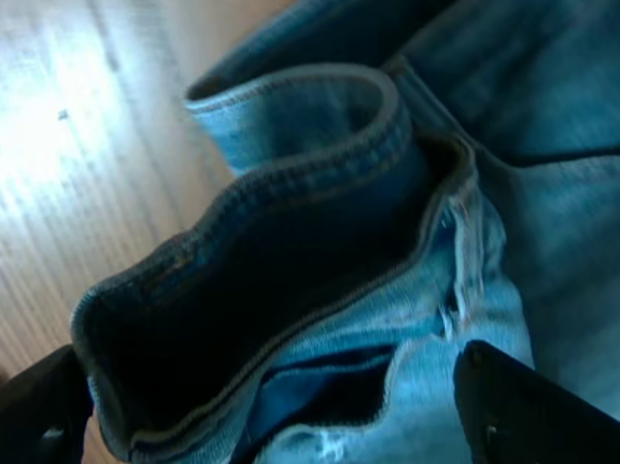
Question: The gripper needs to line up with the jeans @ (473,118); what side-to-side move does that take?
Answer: 7.9 cm to the right

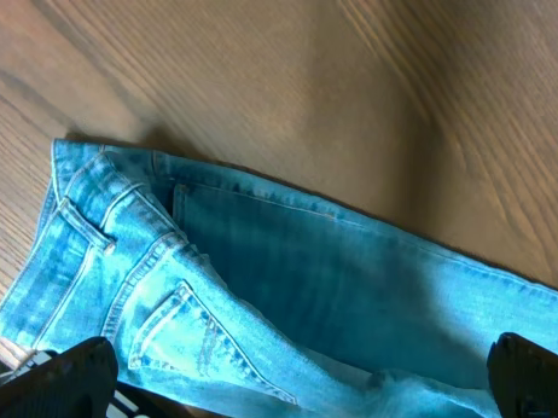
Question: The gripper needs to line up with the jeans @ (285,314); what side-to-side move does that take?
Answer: 1.7 cm to the left

